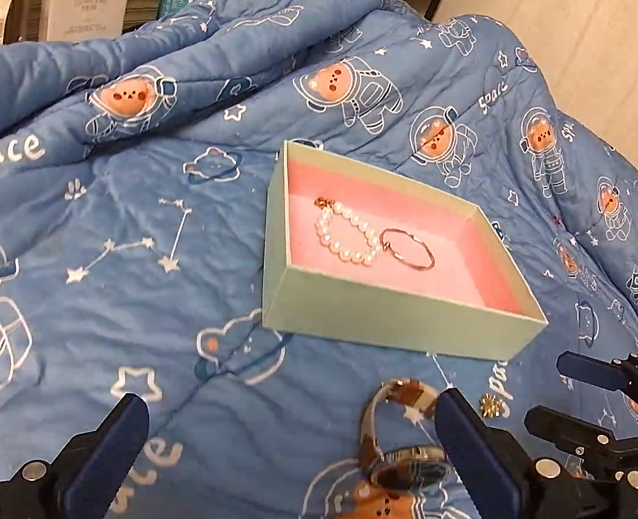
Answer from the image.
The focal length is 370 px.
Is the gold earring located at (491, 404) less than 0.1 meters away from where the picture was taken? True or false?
false

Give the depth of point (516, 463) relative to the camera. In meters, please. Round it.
About 0.07 meters from the camera.

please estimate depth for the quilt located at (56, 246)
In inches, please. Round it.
The camera is 7 inches from the quilt located at (56, 246).

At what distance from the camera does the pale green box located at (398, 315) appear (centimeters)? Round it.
I'd say 20 centimeters.

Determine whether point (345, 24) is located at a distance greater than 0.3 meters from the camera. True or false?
true

